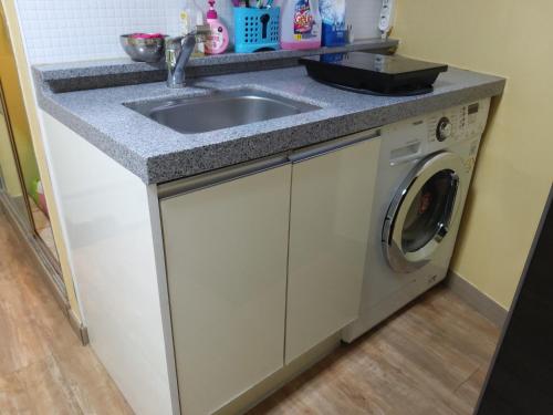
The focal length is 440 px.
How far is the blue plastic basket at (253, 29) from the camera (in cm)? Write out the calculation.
Edge pixels: (233, 29), (279, 29)
True size ≈ 16.8 cm
Size in the image = 279 - 233 = 46 px
Distance = focal length * true size / size in the image = 440 * 16.8 / 46 = 160.7 cm
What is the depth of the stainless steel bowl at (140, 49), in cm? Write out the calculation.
Edge pixels: (121, 44), (165, 44)
True size ≈ 13.4 cm
Size in the image = 165 - 121 = 44 px
Distance = focal length * true size / size in the image = 440 * 13.4 / 44 = 134.0 cm
